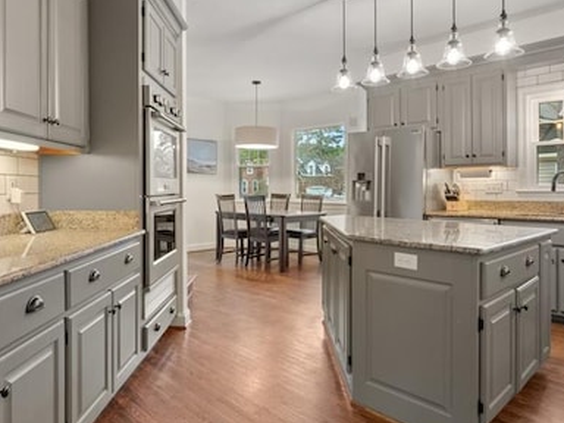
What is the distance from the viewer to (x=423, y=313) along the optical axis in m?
1.91

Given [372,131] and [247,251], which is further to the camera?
[247,251]

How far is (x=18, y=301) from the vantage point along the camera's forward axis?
4.10ft

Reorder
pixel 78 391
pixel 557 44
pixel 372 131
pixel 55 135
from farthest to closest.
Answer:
1. pixel 372 131
2. pixel 557 44
3. pixel 55 135
4. pixel 78 391

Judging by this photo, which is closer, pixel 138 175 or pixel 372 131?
pixel 138 175

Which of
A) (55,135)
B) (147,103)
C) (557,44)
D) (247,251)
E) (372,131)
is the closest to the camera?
(55,135)

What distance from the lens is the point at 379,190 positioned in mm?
4464

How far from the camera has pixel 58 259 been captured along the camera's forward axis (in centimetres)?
144

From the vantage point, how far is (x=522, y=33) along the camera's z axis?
3842mm

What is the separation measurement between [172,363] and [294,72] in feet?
14.1

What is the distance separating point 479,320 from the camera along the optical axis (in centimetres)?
181

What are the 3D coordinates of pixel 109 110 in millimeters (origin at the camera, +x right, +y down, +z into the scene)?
(-1037, -605, 2337)

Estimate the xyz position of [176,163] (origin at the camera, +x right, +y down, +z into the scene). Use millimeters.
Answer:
(-825, -377, 3095)

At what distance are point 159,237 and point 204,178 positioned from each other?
4.75 meters

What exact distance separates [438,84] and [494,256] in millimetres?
2993

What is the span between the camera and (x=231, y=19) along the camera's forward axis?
3774mm

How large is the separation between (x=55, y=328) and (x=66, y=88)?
1.31 metres

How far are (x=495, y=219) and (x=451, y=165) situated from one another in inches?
31.6

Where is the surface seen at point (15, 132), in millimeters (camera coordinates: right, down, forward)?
(-1187, -351, 1714)

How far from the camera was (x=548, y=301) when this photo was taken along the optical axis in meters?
2.55

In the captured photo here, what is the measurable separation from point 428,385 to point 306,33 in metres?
3.46

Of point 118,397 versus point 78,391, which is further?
point 118,397

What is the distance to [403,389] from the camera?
2.02 metres
